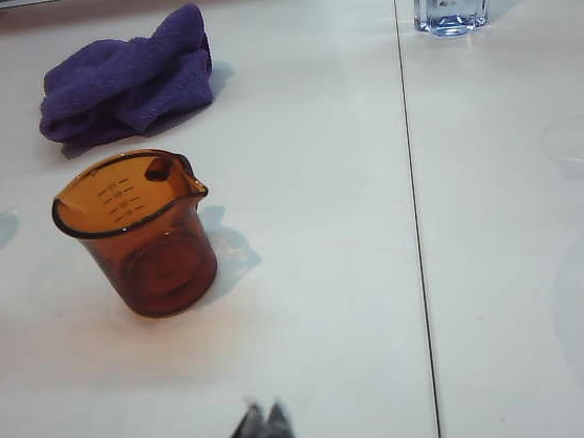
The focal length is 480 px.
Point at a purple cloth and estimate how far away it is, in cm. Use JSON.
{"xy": [129, 81], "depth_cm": 34.2}
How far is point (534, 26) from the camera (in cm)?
39.4
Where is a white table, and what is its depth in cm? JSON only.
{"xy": [317, 293], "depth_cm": 22.9}
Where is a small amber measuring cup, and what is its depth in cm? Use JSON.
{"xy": [136, 233], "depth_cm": 19.3}
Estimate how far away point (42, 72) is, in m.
0.483
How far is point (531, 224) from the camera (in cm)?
24.0
